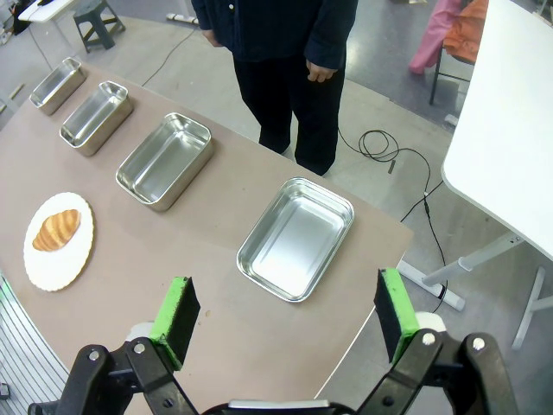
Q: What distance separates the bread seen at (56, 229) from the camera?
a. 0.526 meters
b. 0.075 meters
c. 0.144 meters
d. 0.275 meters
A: a
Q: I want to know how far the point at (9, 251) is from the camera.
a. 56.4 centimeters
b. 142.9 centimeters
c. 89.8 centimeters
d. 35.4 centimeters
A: a
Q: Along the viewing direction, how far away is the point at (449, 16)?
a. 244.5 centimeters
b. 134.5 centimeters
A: b
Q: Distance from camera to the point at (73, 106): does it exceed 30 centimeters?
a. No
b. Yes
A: b
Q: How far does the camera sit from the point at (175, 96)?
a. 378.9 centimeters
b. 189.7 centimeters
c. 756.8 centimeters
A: b
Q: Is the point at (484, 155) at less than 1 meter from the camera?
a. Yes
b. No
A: a
